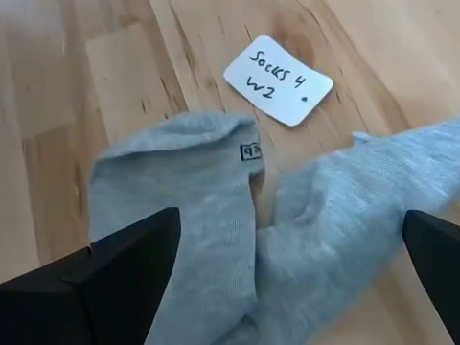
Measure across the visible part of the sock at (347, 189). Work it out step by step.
Physical size: about 4.5 cm
Opposite edges: (319, 158), (399, 246)
Size in pixels = sqrt((399 - 319)^2 + (246 - 158)^2) = 119 px
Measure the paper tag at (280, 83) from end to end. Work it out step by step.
Physical size: about 5.2 cm
Opposite edges: (238, 55), (315, 107)
Size in pixels = sqrt((315 - 238)^2 + (107 - 55)^2) = 93 px
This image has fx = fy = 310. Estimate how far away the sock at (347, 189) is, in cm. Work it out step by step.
Distance = focal length * physical size / size in pixels = 310 * 4.5 / 119 = 11.7 cm
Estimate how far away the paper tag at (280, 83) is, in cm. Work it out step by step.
Distance = focal length * physical size / size in pixels = 310 * 5.2 / 93 = 17.3 cm
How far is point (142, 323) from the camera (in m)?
0.082
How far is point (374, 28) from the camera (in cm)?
17.4
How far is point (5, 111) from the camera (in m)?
0.171
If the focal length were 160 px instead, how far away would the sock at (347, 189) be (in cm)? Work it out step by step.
Distance = focal length * physical size / size in pixels = 160 * 4.5 / 119 = 6.1 cm
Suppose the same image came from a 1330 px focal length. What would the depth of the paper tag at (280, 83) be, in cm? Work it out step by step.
Distance = focal length * physical size / size in pixels = 1330 * 5.2 / 93 = 74.4 cm
